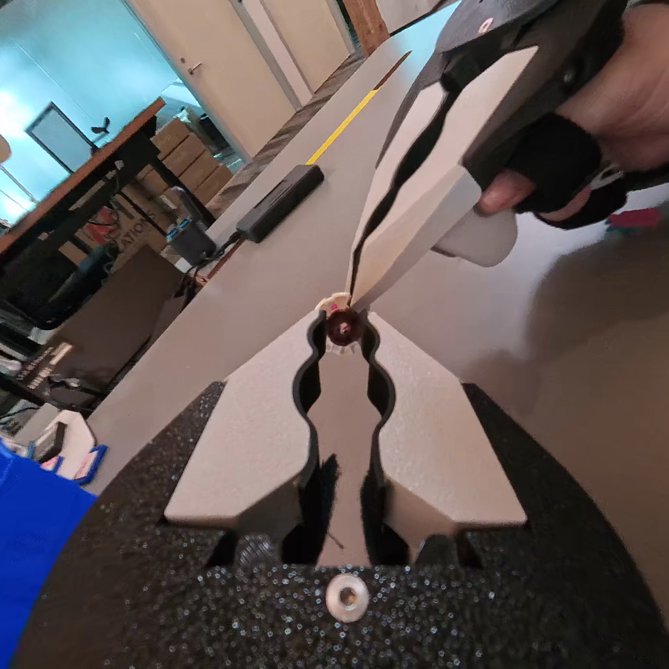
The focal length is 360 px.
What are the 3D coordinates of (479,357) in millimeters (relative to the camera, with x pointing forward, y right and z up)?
(189, 78, -13)

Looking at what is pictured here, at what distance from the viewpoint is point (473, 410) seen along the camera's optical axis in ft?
0.278

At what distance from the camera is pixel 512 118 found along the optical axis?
4.36 inches

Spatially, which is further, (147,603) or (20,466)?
(20,466)

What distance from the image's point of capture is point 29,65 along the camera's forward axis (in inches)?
115.24

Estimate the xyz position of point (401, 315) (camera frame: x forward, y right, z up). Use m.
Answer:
(0.242, 0.047, 0.011)

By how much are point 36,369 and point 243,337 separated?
0.347 m

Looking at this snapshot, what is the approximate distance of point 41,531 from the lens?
194mm

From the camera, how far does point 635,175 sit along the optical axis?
166 mm

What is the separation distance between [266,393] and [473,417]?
0.167 feet

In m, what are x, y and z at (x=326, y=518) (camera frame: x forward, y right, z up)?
(0.178, -0.004, -0.095)

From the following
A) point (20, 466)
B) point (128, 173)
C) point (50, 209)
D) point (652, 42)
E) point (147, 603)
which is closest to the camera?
point (147, 603)

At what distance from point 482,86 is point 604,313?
0.379ft

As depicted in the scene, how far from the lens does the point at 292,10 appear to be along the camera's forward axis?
161.43 inches

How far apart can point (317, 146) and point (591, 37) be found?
1.812 feet

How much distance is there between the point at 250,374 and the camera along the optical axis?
98 millimetres

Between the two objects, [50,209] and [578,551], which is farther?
[50,209]

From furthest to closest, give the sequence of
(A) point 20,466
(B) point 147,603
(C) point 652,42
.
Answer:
(A) point 20,466 → (C) point 652,42 → (B) point 147,603

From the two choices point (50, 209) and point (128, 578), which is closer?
point (128, 578)

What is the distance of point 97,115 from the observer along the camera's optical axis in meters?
3.220

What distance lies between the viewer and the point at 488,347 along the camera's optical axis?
0.190 metres

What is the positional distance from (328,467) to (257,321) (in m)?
0.185

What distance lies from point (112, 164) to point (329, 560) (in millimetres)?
1784
